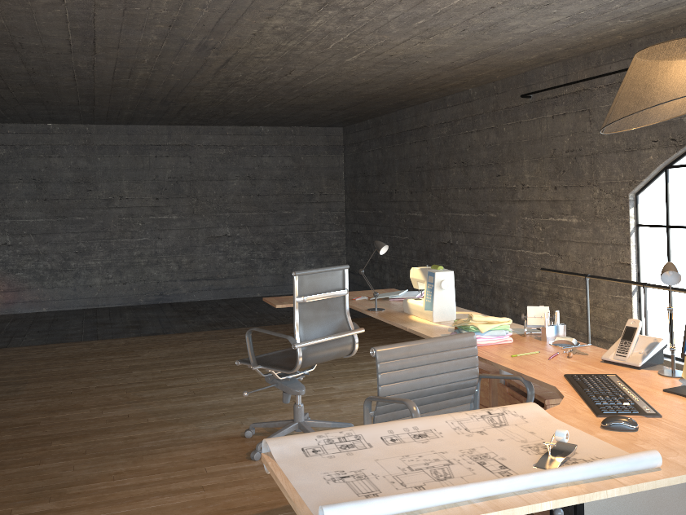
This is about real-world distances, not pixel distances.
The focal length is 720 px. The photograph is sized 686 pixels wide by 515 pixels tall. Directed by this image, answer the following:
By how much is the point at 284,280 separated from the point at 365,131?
8.65 ft

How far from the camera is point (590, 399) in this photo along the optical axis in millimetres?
2343

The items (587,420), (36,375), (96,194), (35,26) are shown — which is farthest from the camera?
(96,194)

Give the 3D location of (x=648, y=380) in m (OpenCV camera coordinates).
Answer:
(1.08, 0.43, 2.58)

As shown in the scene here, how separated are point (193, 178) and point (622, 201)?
685cm

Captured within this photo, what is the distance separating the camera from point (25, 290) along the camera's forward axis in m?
10.0

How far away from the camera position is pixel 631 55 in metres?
5.17

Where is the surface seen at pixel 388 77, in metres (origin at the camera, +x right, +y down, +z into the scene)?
(0.42, -1.68, 6.61)

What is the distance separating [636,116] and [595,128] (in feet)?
10.9

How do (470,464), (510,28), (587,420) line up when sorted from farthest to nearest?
(510,28) > (587,420) > (470,464)

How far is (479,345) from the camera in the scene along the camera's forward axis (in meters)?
3.21

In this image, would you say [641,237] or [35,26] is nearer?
[35,26]

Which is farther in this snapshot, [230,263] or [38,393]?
[230,263]

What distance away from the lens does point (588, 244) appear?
581 cm

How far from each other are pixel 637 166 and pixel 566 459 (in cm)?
390

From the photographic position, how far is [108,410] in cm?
503

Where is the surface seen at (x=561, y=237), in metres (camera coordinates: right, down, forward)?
(1.87, -0.17, 6.14)

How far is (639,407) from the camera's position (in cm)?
224

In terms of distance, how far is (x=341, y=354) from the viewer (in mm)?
4176

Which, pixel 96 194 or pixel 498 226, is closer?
pixel 498 226

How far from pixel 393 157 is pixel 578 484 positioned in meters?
7.99

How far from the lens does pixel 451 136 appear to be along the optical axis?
7890mm

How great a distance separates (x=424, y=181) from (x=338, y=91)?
1771mm
